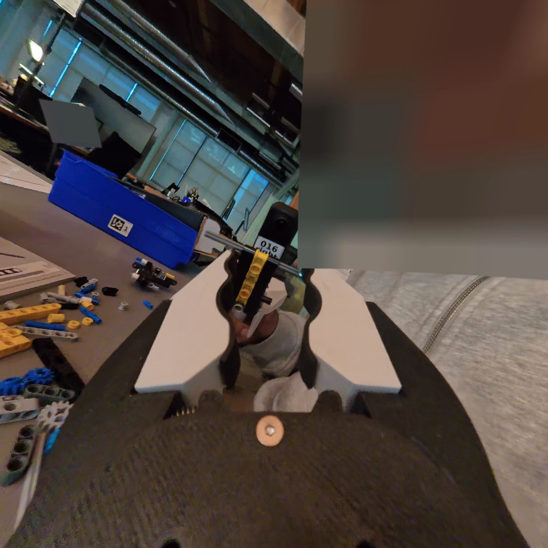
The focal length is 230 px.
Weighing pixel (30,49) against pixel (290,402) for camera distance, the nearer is pixel (290,402).
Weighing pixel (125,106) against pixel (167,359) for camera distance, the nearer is pixel (167,359).
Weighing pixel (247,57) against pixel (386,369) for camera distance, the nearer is pixel (386,369).
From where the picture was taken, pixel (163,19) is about 3.58 metres away.
